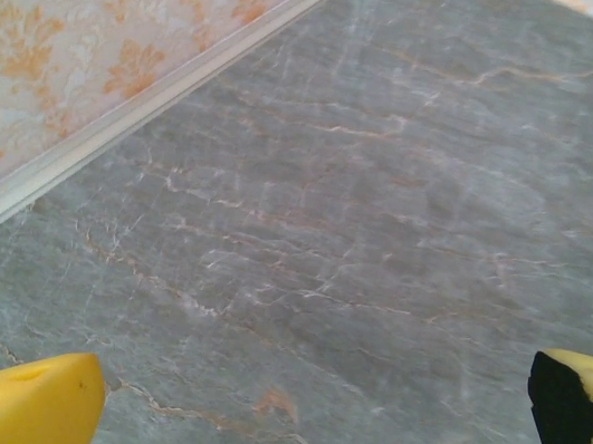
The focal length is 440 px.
Depth reading at the spot at pixel column 501, row 68, in mm?
337 millimetres

Out of the spot at pixel column 469, row 366 and the spot at pixel column 516, row 220, which one is the farther away?
the spot at pixel column 516, row 220

How far back from the lens is the spot at pixel column 505, row 99, in mm?
317 millimetres

